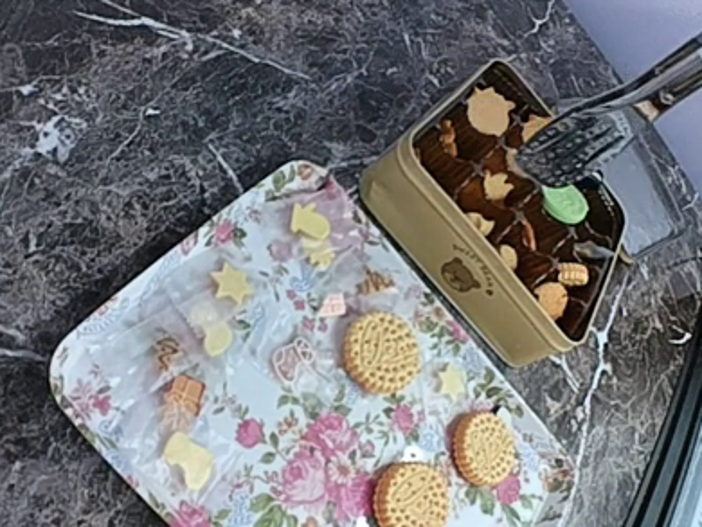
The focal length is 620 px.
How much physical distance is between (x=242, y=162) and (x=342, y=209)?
0.225ft

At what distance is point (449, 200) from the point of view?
373 millimetres

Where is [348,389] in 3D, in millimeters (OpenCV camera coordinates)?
(-2, 71, 343)

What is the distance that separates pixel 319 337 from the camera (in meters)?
0.345

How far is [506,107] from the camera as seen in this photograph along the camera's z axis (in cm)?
45.5

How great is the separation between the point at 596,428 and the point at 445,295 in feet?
0.582

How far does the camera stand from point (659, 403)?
523 millimetres

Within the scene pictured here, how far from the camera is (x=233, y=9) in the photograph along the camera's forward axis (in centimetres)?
41.2

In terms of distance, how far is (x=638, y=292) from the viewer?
1.876ft

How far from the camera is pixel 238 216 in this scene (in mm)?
342

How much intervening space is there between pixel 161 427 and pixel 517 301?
0.233 metres

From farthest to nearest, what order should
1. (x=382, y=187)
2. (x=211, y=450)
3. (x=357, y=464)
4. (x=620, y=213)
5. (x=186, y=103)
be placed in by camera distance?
(x=620, y=213)
(x=382, y=187)
(x=186, y=103)
(x=357, y=464)
(x=211, y=450)

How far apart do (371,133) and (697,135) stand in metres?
0.620

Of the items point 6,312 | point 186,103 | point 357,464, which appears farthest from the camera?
point 186,103

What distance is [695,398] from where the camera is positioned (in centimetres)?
56.4

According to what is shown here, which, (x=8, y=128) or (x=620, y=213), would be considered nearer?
(x=8, y=128)

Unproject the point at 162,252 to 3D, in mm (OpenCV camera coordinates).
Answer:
(-100, -6, 318)

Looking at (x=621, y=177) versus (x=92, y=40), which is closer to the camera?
(x=92, y=40)

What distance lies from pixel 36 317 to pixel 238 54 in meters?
0.224

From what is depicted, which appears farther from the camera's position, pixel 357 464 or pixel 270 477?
pixel 357 464

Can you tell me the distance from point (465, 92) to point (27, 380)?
0.342 meters

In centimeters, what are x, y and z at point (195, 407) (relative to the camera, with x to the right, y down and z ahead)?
(-7.6, 7.0, 28.9)

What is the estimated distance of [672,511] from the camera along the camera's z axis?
0.475 meters
